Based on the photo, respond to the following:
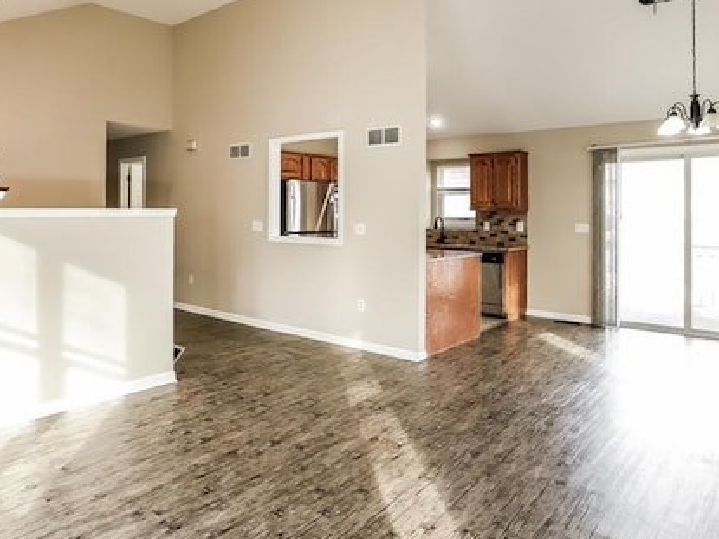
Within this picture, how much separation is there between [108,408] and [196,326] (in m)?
2.82

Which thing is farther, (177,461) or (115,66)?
(115,66)

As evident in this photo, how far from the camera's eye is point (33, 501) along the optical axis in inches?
99.5

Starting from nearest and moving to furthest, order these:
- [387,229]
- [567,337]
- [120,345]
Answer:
1. [120,345]
2. [387,229]
3. [567,337]

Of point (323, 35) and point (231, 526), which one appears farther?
point (323, 35)

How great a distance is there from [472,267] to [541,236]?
6.12 feet

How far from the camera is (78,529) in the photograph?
7.65ft

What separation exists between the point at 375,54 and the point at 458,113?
2.52 m

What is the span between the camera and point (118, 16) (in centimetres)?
681

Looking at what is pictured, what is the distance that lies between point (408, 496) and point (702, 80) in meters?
5.45

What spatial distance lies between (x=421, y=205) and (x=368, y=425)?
225cm

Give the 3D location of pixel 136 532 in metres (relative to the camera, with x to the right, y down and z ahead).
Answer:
(-0.95, 1.11, 2.33)

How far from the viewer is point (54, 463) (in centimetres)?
293

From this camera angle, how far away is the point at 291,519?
2528 millimetres

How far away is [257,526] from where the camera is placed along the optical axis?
245 centimetres

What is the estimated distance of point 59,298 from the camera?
363 cm

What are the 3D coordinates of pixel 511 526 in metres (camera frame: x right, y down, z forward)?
(0.65, 1.11, 2.58)

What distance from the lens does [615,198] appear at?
7.33m

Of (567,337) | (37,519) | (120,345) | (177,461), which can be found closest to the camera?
(37,519)

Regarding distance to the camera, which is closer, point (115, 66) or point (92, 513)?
point (92, 513)

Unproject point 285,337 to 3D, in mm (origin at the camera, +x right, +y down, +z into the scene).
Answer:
(-830, 738, 6202)

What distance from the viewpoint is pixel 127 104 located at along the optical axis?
22.9ft

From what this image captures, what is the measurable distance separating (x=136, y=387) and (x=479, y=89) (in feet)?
17.0
